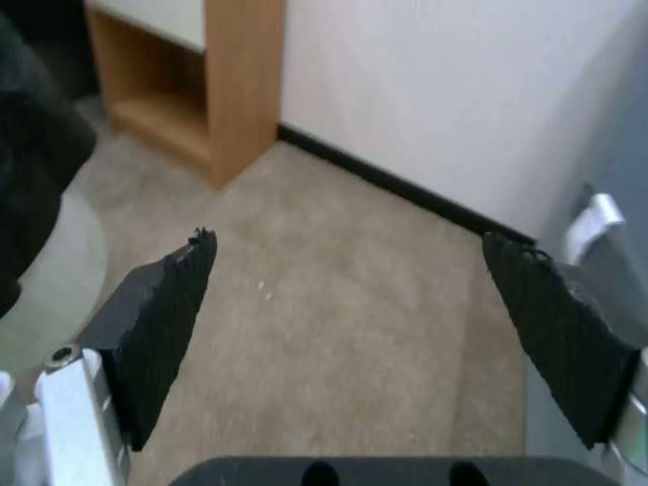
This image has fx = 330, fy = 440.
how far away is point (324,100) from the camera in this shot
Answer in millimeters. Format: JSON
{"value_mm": 1012}

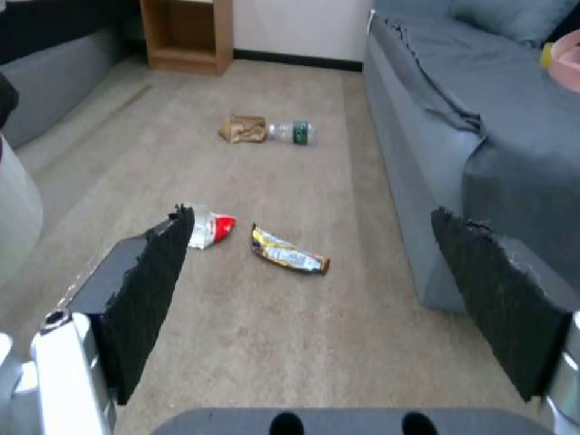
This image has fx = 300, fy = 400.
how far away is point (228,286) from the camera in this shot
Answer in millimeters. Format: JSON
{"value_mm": 645}

